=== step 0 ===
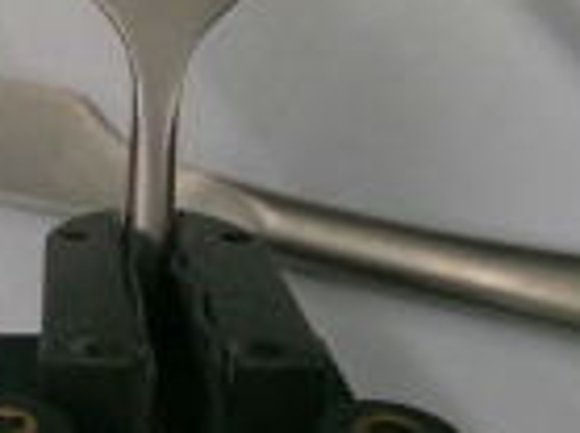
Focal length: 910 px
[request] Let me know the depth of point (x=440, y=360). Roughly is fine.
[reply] Roughly 6 inches from the viewpoint.
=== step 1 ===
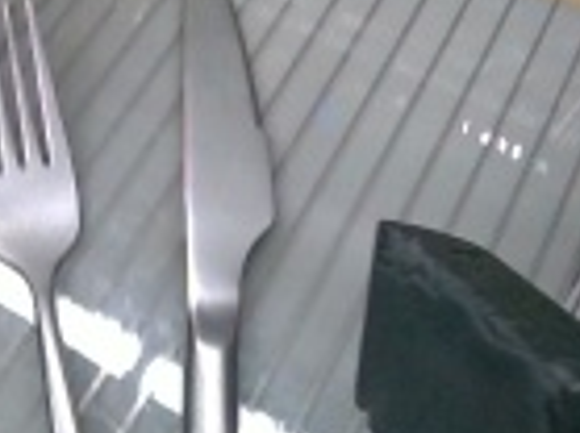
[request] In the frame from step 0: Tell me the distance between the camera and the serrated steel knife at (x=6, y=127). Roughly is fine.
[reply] That's 6 inches.
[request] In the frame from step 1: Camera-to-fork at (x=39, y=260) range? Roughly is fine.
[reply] Somewhere near 8 inches.
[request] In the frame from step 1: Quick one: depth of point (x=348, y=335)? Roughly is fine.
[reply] It's 8 inches away.
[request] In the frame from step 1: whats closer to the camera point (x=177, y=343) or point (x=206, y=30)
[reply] Point (x=177, y=343) is the nearer one.
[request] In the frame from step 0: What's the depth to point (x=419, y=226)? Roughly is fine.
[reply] About 6 inches.
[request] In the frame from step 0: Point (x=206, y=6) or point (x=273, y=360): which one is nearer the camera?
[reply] Going with point (x=273, y=360).
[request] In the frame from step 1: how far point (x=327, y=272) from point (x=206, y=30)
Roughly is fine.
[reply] roughly 3 inches
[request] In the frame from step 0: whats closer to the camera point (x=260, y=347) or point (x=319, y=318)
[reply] Point (x=260, y=347), by the look of it.
